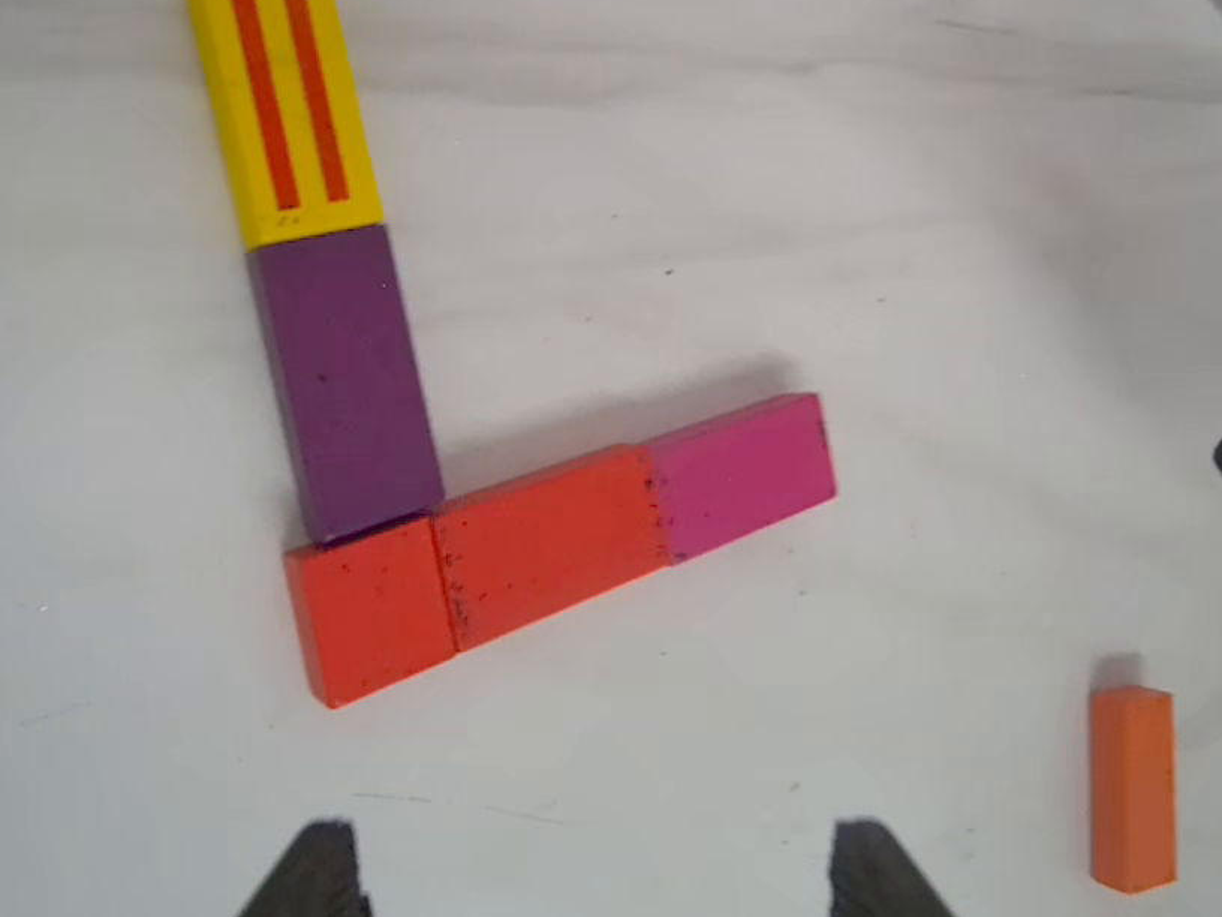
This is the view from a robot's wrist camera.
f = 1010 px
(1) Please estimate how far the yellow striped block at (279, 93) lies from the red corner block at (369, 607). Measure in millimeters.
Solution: It comes to 103 millimeters.
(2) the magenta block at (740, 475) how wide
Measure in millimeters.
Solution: About 31 millimeters across.
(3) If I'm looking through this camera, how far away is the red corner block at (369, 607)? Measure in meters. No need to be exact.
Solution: Depth: 0.21 meters.
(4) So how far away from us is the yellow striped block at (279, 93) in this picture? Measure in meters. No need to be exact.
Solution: That's 0.21 meters.
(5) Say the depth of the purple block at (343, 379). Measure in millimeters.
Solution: It's 214 millimeters away.
